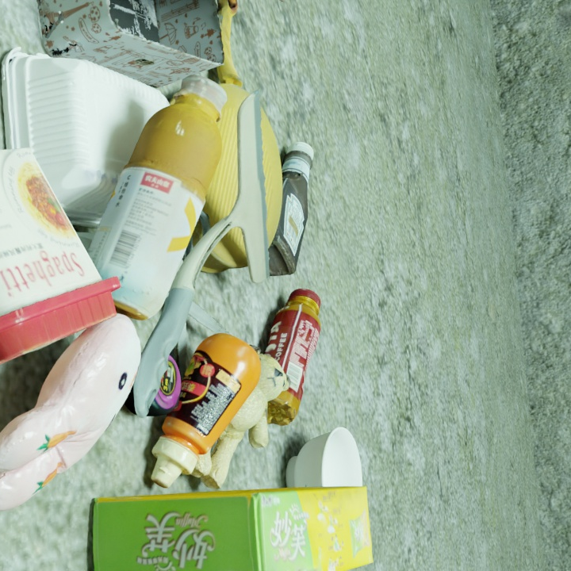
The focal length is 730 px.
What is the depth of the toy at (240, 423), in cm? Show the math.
Endpoints: (280, 365), (210, 488)
Real size ≈ 14.0 cm
Size in the image = √((280 - 210)² + (488 - 365)²) = 142 px
Depth = focal length · real size / size in the image = 730 · 14.0 / 142 = 72.0 cm
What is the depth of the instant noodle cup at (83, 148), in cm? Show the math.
Endpoints: (0, 61), (136, 143)
Real size ≈ 13.2 cm
Size in the image = √((136 - 0)² + (143 - 61)²) = 159 px
Depth = focal length · real size / size in the image = 730 · 13.2 / 159 = 60.6 cm
